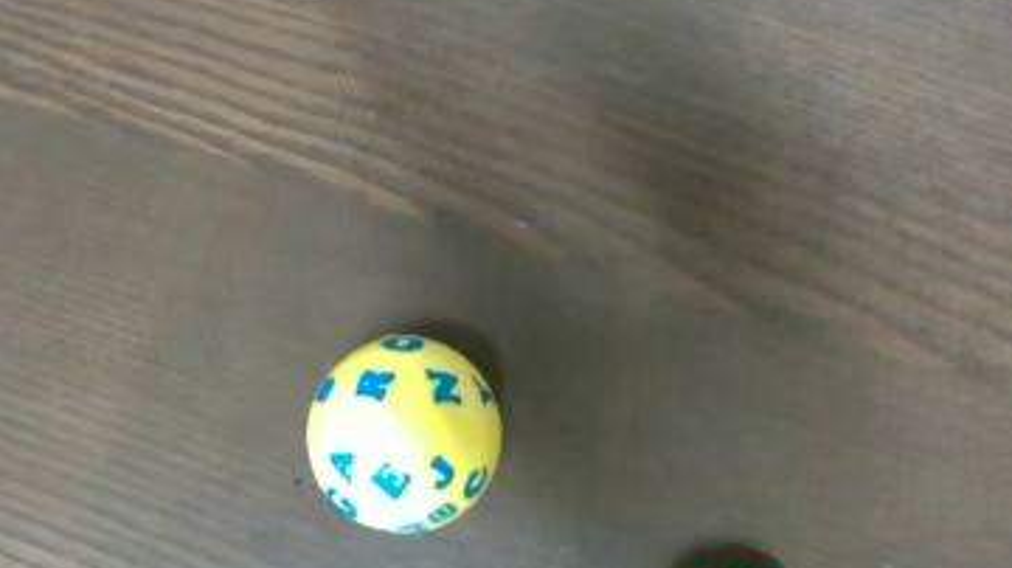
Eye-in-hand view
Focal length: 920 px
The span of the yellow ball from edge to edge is 63 mm.
